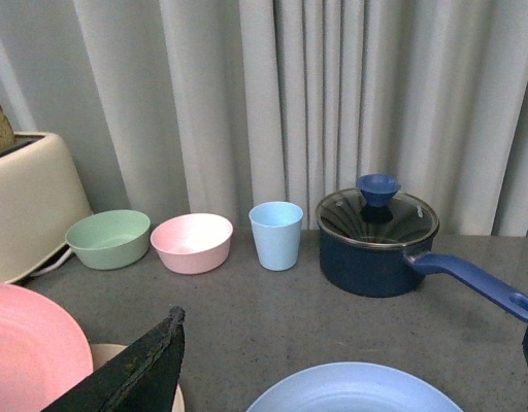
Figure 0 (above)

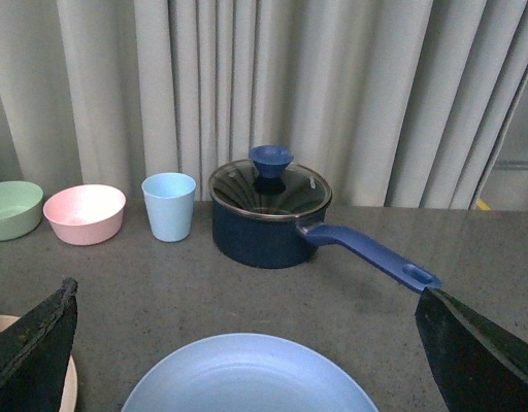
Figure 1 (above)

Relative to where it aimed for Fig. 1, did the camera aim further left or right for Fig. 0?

Left

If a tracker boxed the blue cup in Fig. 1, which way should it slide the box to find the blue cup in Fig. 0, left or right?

Right

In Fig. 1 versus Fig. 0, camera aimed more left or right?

Right

